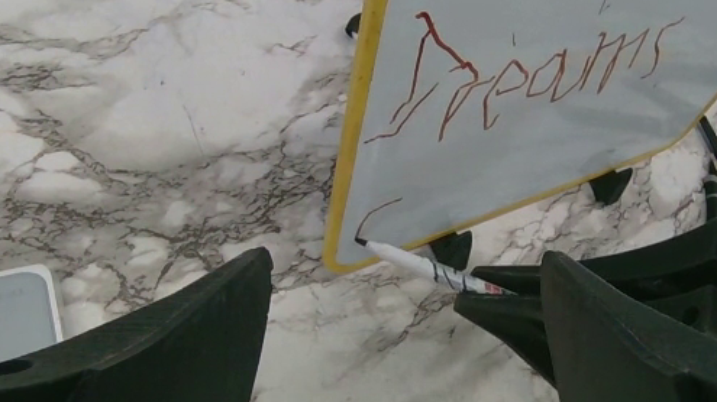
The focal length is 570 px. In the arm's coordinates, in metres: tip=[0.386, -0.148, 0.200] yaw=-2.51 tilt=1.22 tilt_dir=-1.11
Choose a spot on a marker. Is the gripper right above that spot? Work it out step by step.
Marker: at (423, 268)
Spot straight below the gripper: (280, 320)
Error right in the picture ≈ 0.054 m
Error up in the picture ≈ 0.021 m
Picture right, in the arm's axes = (cos(yaw), sin(yaw)) = (cos(-2.51), sin(-2.51)) = (-0.807, -0.590)
Picture up, in the arm's axes = (-sin(yaw), cos(yaw)) = (0.590, -0.807)
Move = error right · picture right + error up · picture up = 0.054 · (-0.807, -0.590) + 0.021 · (0.590, -0.807) = (-0.031, -0.049) m
New position = tip + move = (0.386, -0.148) + (-0.031, -0.049) = (0.355, -0.197) m
Distance to move = √((-0.031)² + (-0.049)²) = 0.058 m
Lined up (within 0.02 m)? 0.058 ≥ 0.02, so no
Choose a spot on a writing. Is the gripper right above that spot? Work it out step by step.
Writing: at (549, 80)
Spot straight below the gripper: (280, 320)
Error right in the picture ≈ 0.091 m
Error up in the picture ≈ 0.101 m
Picture right, in the arm's axes = (cos(yaw), sin(yaw)) = (cos(-2.51), sin(-2.51)) = (-0.807, -0.590)
Picture up, in the arm's axes = (-sin(yaw), cos(yaw)) = (0.590, -0.807)
Move = error right · picture right + error up · picture up = 0.091 · (-0.807, -0.590) + 0.101 · (0.590, -0.807) = (-0.014, -0.135) m
New position = tip + move = (0.386, -0.148) + (-0.014, -0.135) = (0.372, -0.283) m
Distance to move = √((-0.014)² + (-0.135)²) = 0.136 m
Lined up (within 0.02 m)? 0.136 ≥ 0.02, so no
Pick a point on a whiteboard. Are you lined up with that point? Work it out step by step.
Whiteboard: at (552, 33)
Spot straight below the gripper: (280, 320)
Error right in the picture ≈ 0.075 m
Error up in the picture ≈ 0.105 m
Picture right, in the arm's axes = (cos(yaw), sin(yaw)) = (cos(-2.51), sin(-2.51)) = (-0.807, -0.590)
Picture up, in the arm's axes = (-sin(yaw), cos(yaw)) = (0.590, -0.807)
Move = error right · picture right + error up · picture up = 0.075 · (-0.807, -0.590) + 0.105 · (0.590, -0.807) = (0.001, -0.129) m
New position = tip + move = (0.386, -0.148) + (0.001, -0.129) = (0.387, -0.277) m
Distance to move = √(0.001² + (-0.129)²) = 0.129 m
Lined up (within 0.02 m)? 0.129 ≥ 0.02, so no
